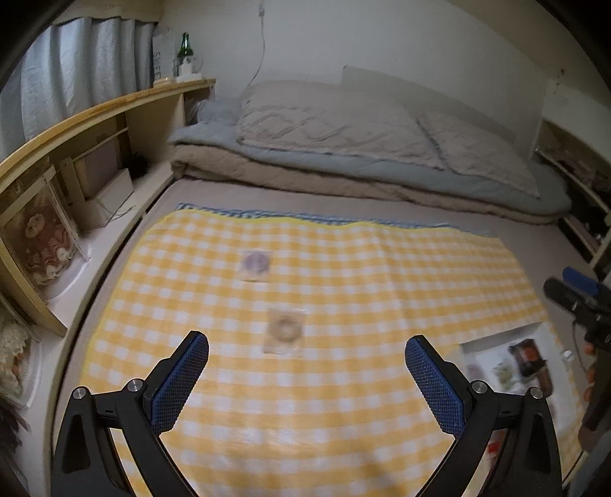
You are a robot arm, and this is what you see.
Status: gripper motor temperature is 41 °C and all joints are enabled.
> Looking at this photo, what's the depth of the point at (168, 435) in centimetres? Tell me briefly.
Around 18.9cm.
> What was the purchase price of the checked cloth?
The purchase price of the cloth cannot be determined from the photo.
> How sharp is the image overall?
The image is somewhat soft, with fine details appearing blurred.
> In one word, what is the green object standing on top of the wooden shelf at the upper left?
Bottle
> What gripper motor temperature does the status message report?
The status message reports a gripper motor temperature of 41 °C.
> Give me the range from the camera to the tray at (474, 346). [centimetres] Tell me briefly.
I'd estimate 31.2cm.
